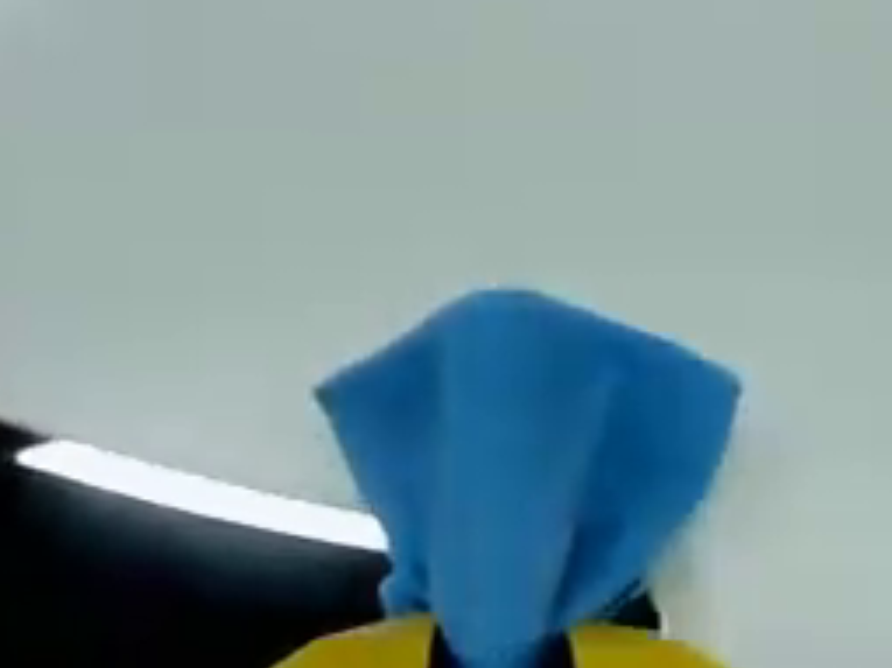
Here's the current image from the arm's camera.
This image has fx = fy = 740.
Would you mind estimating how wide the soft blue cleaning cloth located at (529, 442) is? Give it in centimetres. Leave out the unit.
5.6
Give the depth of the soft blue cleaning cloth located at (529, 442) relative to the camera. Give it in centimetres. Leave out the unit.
10.6
